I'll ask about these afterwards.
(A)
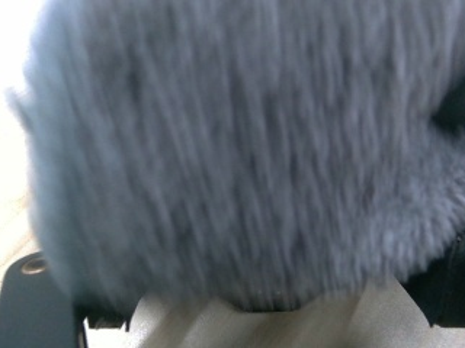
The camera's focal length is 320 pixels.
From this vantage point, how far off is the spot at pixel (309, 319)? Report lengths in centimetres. around 10cm
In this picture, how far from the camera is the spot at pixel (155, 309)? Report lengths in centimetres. around 10cm
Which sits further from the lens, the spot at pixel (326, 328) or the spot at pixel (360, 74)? the spot at pixel (326, 328)
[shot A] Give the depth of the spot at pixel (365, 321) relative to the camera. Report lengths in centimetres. around 9cm
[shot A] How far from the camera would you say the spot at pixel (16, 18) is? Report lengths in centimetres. around 18cm
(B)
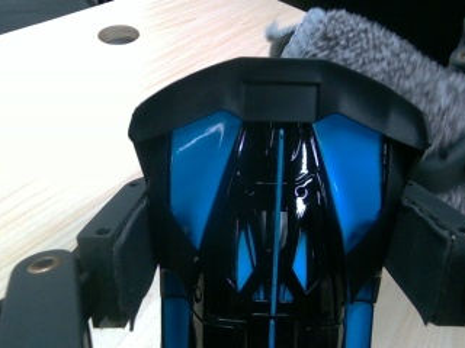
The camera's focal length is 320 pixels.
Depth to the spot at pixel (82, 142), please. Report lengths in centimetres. around 27cm
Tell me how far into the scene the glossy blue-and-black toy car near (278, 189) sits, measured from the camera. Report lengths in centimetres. around 7cm
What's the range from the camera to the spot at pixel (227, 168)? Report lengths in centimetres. around 7cm
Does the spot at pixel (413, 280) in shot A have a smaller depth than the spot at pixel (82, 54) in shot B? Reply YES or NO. YES
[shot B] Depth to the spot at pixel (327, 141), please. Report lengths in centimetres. around 7cm
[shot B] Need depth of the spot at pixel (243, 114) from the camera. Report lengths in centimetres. around 7cm
